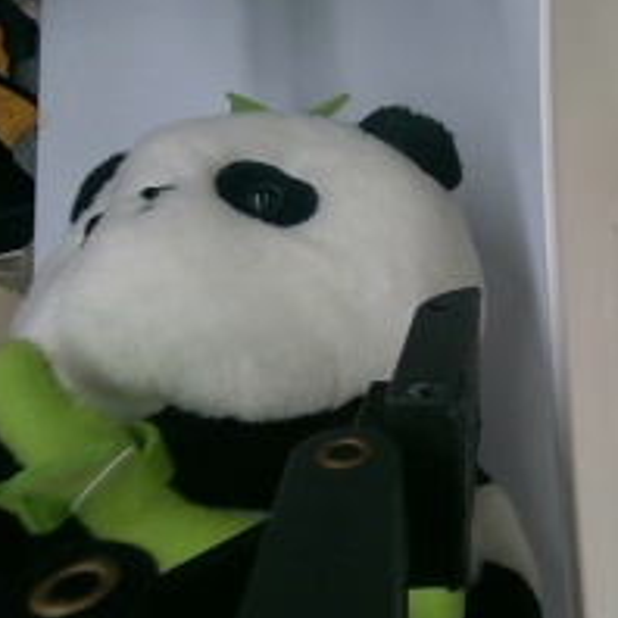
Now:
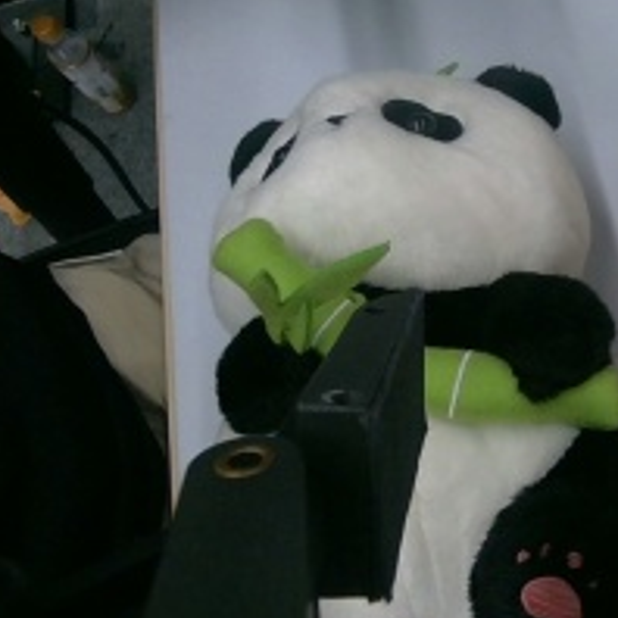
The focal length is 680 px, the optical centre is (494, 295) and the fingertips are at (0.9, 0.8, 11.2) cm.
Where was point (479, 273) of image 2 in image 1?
[316, 399]
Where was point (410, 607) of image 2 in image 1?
out of view
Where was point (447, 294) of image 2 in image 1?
[274, 426]
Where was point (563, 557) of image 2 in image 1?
out of view
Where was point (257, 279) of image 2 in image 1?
[1, 429]
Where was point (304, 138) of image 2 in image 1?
[106, 220]
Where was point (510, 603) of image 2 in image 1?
out of view
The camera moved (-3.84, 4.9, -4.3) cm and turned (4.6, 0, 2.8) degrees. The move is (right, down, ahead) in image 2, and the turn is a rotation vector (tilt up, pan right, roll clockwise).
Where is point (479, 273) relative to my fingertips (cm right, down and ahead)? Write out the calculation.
Same point in image 1: (316, 399)
Lens distortion: small
Corrected for the turn = (316, 399) rotated by (-4.6, 0, -2.8) degrees = (320, 464)
Parallax in y = 464 - 273 = 191 px
Pixels from centre = 464 - 295 = 169 px
Depth = (focal length · move down - pixels from centre · move ahead) / parallax = (680 · 4.9 - 169 · (-4.3)) / 191 = (3332 - (-726.7)) / 191 = 4058.7 / 191 = 21.2 cm
Right of the camera = (x - centre x) · depth / focal length = (479 - 494) · 21.2 / 680 = -0.5 cm
Down from the camera = (y - centre y) · depth / focal length = (273 - 295) · 21.2 / 680 = -0.7 cm
Offset = (right, down, depth) - fingertips = (-0.5, -0.7, 21.2) - (0.9, 0.8, 11.2) = (-1.4, -1.5, 10.0) cm
Would closing now pinch that exact spot? no
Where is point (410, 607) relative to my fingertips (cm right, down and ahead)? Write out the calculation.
Same point in image 1: out of view, so can't triangulate
Estimated depth ≈ 17.6 cm
Right of the camera = (x - centre x) · depth / focal length = (410 - 494) · 17.6 / 680 = -2.2 cm
Down from the camera = (y - centre y) · depth / focal length = (607 - 295) · 17.6 / 680 = 8.1 cm
Offset = (right, down, depth) - fingertips = (-2.2, 8.1, 17.6) - (0.9, 0.8, 11.2) = (-3.1, 7.3, 6.4) cm
Would closing now pinch that exact spot? no
